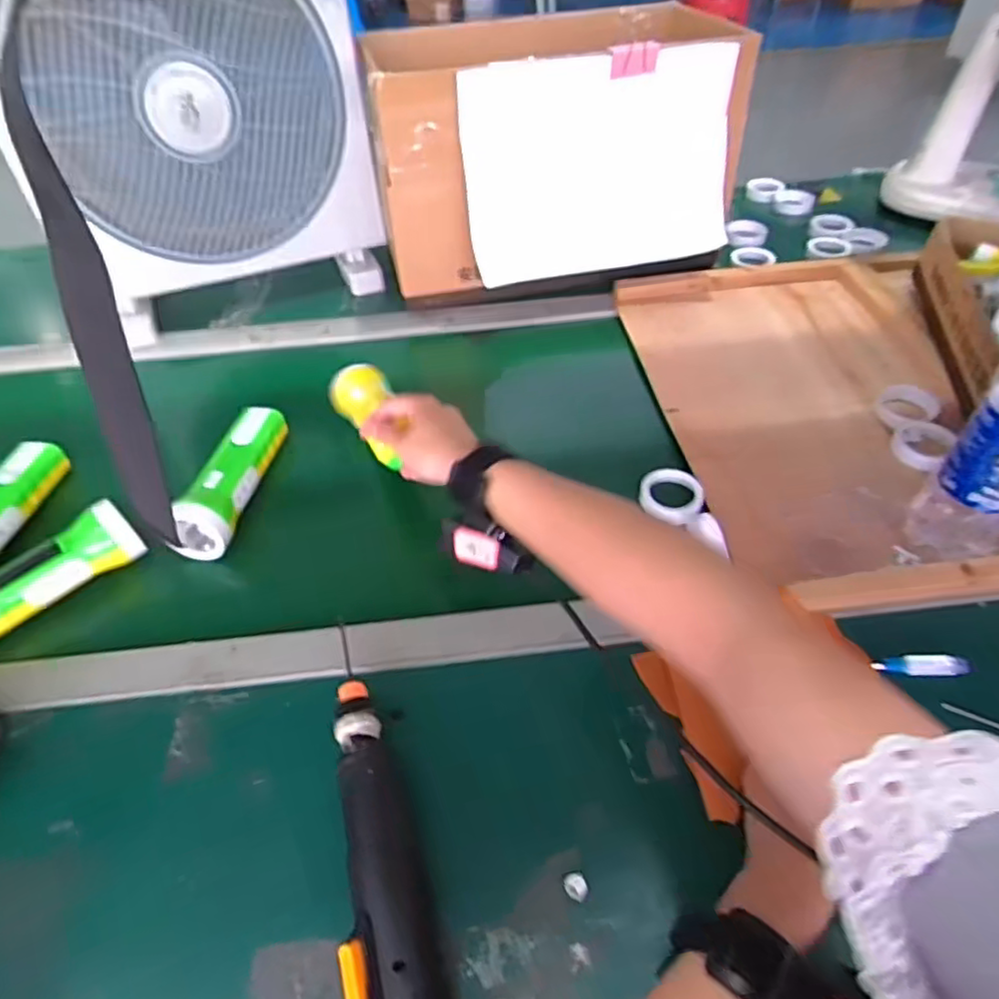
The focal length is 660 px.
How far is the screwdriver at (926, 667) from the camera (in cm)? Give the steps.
Opposite edges: (872, 667), (969, 665)
Real span across the view ≈ 7.0 cm
Span in pixels = √((969 − 872)² + (667 − 665)²) = 97 px
Distance from the camera = focal length × real span / span in pixels = 660 × 7.0 / 97 = 47.6 cm
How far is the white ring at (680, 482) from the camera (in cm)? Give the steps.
Opposite edges: (638, 496), (705, 496)
Real span across the view ≈ 6.1 cm
Span in pixels = 705 − 638 = 67 px
Distance from the camera = focal length × real span / span in pixels = 660 × 6.1 / 67 = 60.1 cm
